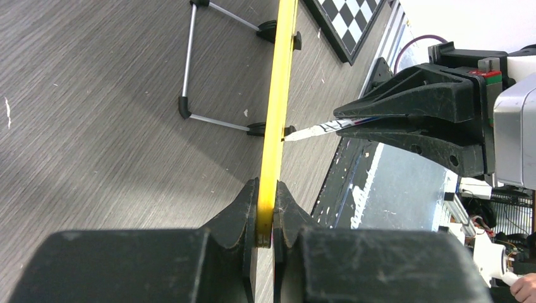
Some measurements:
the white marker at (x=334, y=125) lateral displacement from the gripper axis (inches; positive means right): 2.5
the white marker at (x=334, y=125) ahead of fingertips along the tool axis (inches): 3.8
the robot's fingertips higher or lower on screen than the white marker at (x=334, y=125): lower
